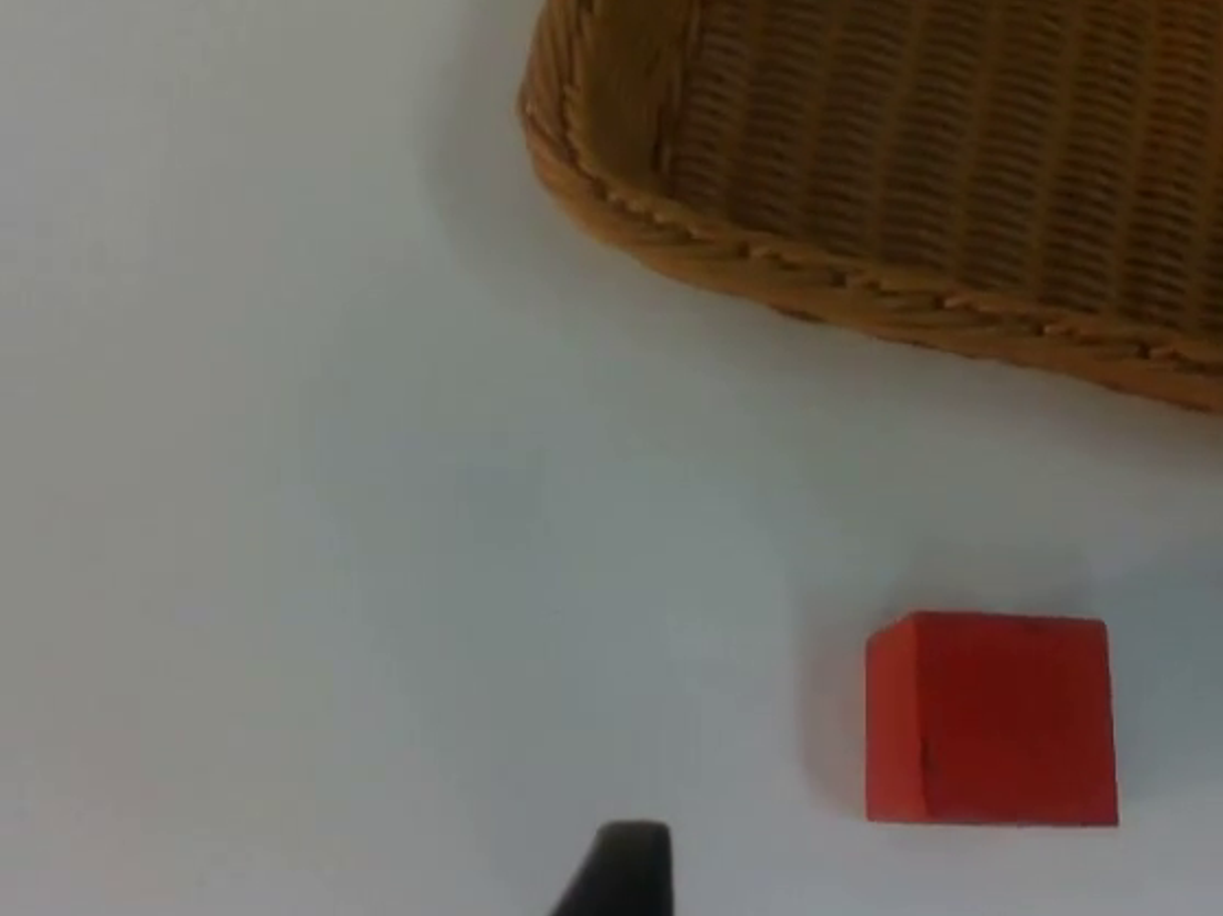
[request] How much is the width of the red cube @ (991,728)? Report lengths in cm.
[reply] ~6.0 centimeters.
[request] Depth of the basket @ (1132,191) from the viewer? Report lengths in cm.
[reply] ~39.8 centimeters.
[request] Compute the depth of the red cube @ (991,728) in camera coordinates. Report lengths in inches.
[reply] ~12.3 inches.
